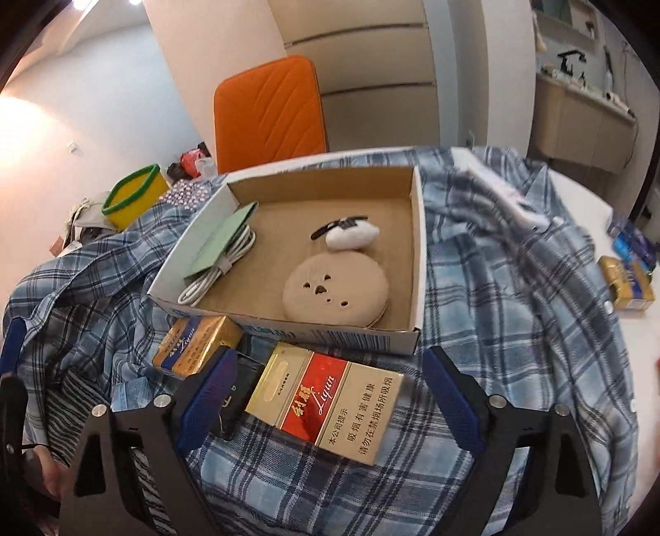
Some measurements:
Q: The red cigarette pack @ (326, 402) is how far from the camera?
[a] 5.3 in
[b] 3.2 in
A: a
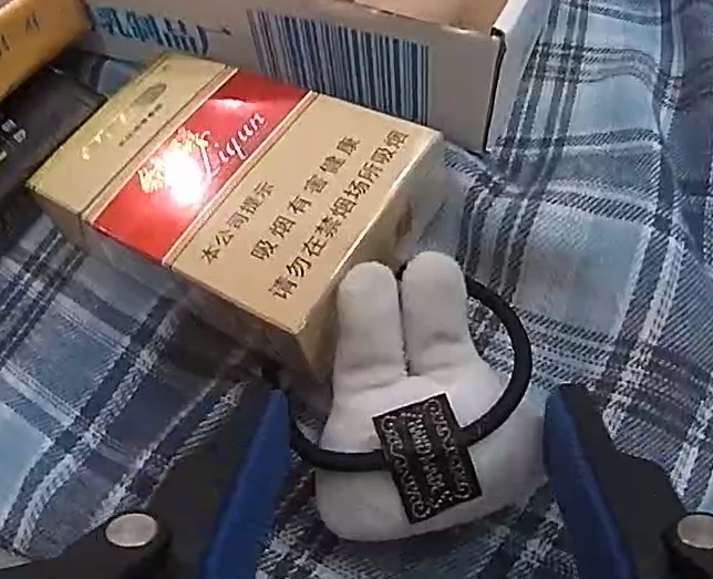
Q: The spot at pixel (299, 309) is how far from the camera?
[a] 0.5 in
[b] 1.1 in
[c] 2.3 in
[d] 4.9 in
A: d
